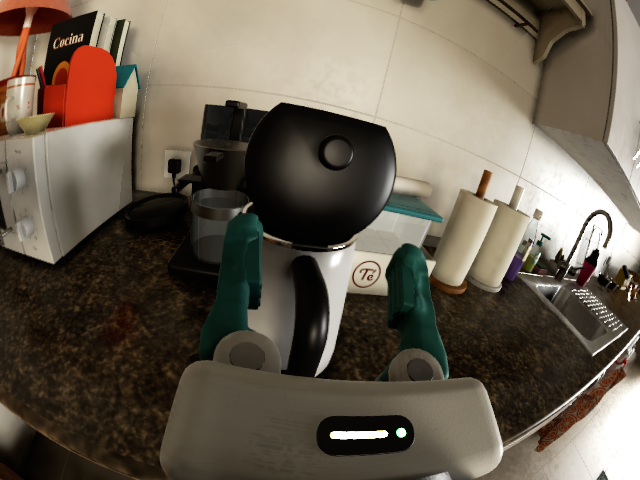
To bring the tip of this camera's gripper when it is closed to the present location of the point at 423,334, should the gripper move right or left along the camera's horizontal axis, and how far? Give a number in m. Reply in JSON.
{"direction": "right", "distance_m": 0.032}

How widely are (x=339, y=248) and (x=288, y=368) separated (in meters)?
0.108

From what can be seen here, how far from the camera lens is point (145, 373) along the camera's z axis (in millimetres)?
236

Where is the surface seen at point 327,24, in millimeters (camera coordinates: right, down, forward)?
(19, -558, 500)

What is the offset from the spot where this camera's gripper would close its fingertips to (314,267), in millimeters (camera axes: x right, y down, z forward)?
(-8, 17, 70)

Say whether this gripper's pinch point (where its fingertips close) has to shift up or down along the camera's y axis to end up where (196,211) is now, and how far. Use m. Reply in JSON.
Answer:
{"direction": "up", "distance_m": 0.051}

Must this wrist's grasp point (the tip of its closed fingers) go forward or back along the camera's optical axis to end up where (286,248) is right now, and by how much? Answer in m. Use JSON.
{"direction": "forward", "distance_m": 0.085}

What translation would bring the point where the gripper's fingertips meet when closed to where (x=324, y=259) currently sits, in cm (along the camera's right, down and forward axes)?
(0.0, 1.3, 9.4)

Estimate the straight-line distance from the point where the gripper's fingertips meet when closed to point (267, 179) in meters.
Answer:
0.079

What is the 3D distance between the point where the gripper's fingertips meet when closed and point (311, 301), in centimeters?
5.6

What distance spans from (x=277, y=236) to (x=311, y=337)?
0.195m

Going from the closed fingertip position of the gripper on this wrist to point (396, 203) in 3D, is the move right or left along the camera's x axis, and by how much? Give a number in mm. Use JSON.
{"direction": "right", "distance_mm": 136}

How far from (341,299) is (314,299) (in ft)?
0.338

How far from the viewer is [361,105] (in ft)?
2.024

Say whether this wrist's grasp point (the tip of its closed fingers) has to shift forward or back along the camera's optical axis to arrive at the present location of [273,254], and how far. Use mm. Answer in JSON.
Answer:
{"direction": "forward", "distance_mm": 88}

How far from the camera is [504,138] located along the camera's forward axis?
0.689 m

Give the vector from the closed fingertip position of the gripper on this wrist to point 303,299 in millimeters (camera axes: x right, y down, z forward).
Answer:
(-15, 36, 43)

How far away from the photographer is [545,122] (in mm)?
597

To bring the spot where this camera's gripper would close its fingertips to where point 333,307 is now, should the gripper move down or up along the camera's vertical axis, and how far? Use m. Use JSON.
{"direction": "down", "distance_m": 0.064}

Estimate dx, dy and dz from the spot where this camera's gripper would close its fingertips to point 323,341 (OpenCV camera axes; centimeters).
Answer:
(-0.2, 6.4, 3.9)
